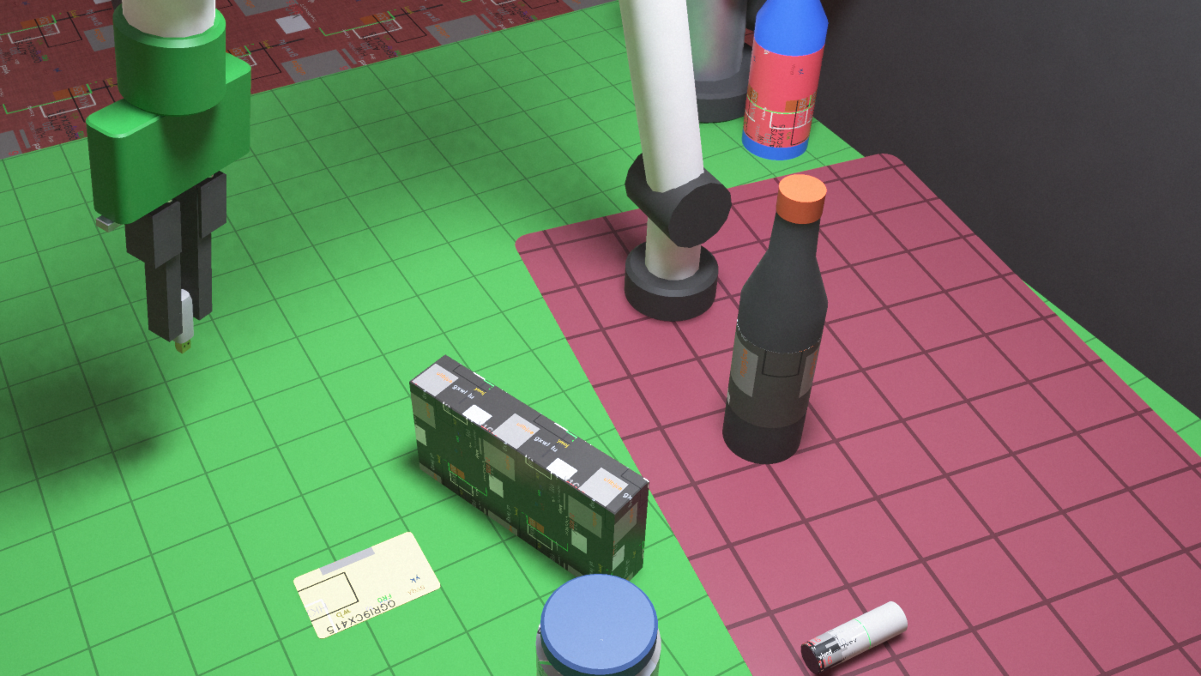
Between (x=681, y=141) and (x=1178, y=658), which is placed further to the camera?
(x=681, y=141)

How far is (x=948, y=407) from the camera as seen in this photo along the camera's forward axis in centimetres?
93.7

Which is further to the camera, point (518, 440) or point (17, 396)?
point (17, 396)

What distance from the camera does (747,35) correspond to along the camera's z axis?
263.6 cm

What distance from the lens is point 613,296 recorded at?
1.026m

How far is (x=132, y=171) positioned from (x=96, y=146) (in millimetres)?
22

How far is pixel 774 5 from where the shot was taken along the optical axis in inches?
43.03

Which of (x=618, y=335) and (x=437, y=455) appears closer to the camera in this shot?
(x=437, y=455)

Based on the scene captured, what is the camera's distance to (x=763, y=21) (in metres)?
1.102

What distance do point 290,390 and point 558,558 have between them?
0.886ft

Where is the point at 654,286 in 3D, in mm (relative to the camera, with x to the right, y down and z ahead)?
(45, -43, 983)

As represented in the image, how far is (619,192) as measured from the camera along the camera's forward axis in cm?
113.7

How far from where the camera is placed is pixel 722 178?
115.7cm

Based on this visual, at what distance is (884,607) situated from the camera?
77.5cm

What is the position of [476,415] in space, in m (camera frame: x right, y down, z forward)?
(-0.083, 0.052, 0.793)

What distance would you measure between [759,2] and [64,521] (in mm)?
791

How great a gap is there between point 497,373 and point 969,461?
1.218 feet
